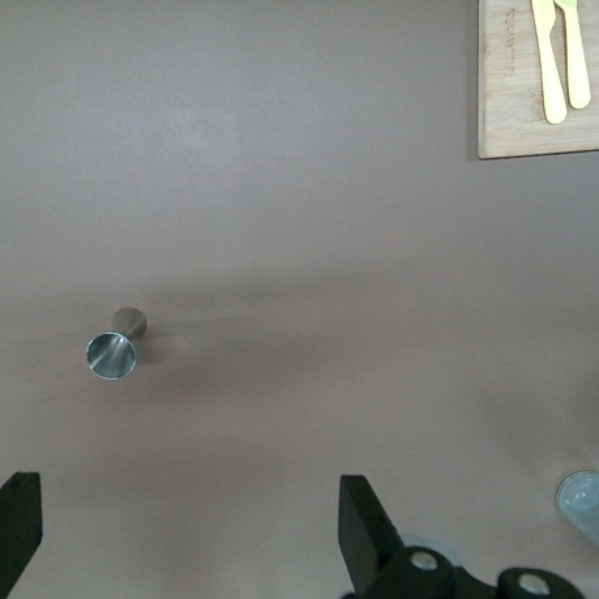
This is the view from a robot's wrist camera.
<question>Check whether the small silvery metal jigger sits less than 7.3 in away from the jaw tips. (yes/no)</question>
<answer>no</answer>
